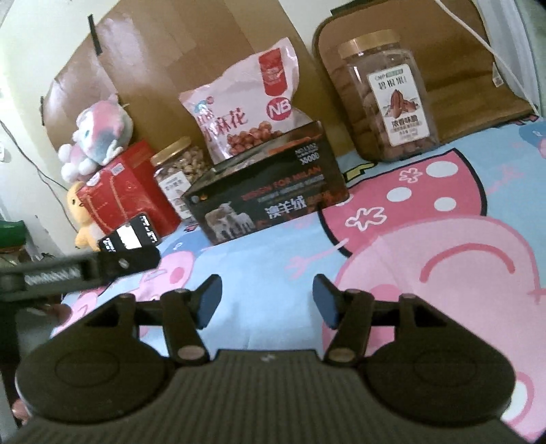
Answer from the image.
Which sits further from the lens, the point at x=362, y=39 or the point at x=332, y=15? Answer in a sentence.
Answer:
The point at x=332, y=15, it's more distant.
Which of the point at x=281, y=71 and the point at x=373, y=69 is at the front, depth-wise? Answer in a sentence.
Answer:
The point at x=373, y=69 is the nearer one.
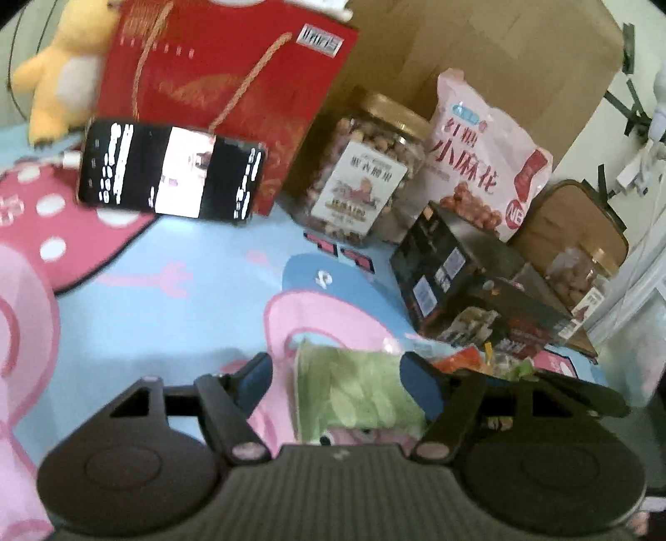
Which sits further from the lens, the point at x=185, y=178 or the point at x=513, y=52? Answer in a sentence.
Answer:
The point at x=513, y=52, it's more distant.
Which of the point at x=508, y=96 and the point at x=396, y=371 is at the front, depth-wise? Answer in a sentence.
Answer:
The point at x=396, y=371 is the nearer one.
